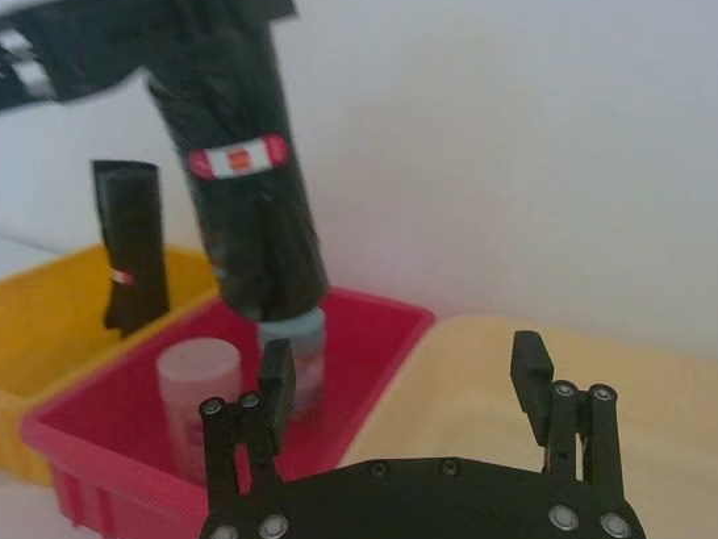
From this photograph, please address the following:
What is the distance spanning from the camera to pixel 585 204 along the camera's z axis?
37.9cm

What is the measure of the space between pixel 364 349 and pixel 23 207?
19.92 inches

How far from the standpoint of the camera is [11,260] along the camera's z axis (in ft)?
2.061

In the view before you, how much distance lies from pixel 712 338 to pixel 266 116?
0.369 metres

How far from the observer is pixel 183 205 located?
0.549m

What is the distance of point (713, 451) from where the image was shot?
13.93 inches

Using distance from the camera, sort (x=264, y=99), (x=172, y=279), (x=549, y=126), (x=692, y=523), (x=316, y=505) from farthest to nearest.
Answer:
(x=172, y=279)
(x=549, y=126)
(x=692, y=523)
(x=264, y=99)
(x=316, y=505)

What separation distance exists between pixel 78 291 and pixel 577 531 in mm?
499

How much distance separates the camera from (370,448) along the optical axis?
293mm

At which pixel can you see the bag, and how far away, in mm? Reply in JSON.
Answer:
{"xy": [245, 201], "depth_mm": 199}

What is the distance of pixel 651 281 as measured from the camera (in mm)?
379

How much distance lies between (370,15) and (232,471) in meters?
0.363

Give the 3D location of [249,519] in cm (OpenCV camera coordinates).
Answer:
(-2.2, 5.1, 10.8)

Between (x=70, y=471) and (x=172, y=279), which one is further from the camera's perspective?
(x=172, y=279)

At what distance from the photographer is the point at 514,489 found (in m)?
0.110

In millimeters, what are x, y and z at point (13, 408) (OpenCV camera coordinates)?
(-196, 79, 303)

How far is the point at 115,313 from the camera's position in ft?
1.498

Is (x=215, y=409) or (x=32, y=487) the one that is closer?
(x=215, y=409)
